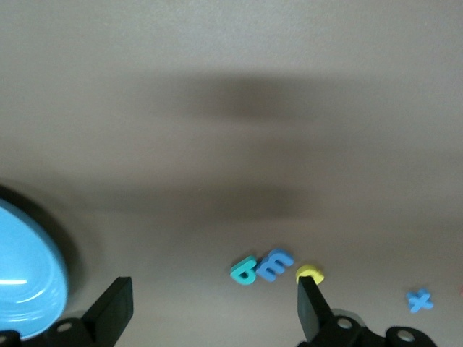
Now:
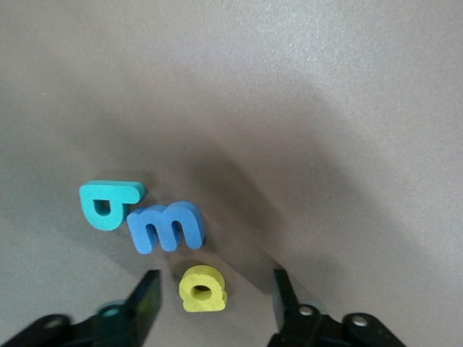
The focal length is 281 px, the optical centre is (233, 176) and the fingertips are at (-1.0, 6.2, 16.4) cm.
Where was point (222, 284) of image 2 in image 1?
[315, 269]
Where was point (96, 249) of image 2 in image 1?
[252, 292]
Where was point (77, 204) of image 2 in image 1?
[232, 280]
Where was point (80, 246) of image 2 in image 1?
[246, 295]
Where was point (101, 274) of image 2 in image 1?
[261, 299]
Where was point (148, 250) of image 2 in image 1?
[273, 278]
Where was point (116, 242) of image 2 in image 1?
[258, 284]
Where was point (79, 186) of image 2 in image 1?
[229, 274]
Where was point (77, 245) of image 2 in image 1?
[244, 295]
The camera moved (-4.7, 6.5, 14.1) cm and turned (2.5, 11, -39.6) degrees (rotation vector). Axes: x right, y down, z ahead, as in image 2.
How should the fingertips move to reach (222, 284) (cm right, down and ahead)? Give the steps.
In image 1: (315, 269)
Lens distortion: small
Corrected for the turn = (315, 269) rotated by (-2.5, -11, 39.6) degrees = (183, 294)
Shift in x = 183 - 222 = -39 px
Pixels from centre = 183 - 233 = -50 px
Depth = (focal length × move right - pixels from centre × move ahead) / shift = (281 × (-4.7) - (-50) × 14.1) / (-39) = (-1320.7 - (-705)) / (-39) = -615.7 / (-39) = 15.8 cm
Right of the camera = (x - centre x) × depth / focal length = (222 - 233) × 15.8 / 281 = -0.6 cm
Down from the camera = (y - centre y) × depth / focal length = (284 - 176) × 15.8 / 281 = 6.1 cm
Offset = (right, down, depth) - fingertips = (-0.6, 6.1, 15.8) - (-1.0, 6.2, 16.4) = (0.4, -0.1, -0.6) cm
Between the fingers? yes
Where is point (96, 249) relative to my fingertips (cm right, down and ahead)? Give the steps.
In image 1: (252, 292)
Lens distortion: small
Corrected for the turn = (252, 292) rotated by (-2.5, -11, 39.6) degrees = (115, 276)
Shift in y = 276 - 249 = 27 px
Pixels from centre = 276 - 176 = 100 px
Depth = (focal length × move down - pixels from centre × move ahead) / shift = (281 × 6.5 - 100 × 14.1) / 27 = (1826.5 - 1410) / 27 = 416.5 / 27 = 15.4 cm
Right of the camera = (x - centre x) × depth / focal length = (96 - 233) × 15.4 / 281 = -7.5 cm
Down from the camera = (y - centre y) × depth / focal length = (249 - 176) × 15.4 / 281 = 4.0 cm
Offset = (right, down, depth) - fingertips = (-7.5, 4.0, 15.4) - (-1.0, 6.2, 16.4) = (-6.5, -2.2, -1.0) cm
Between the fingers? no
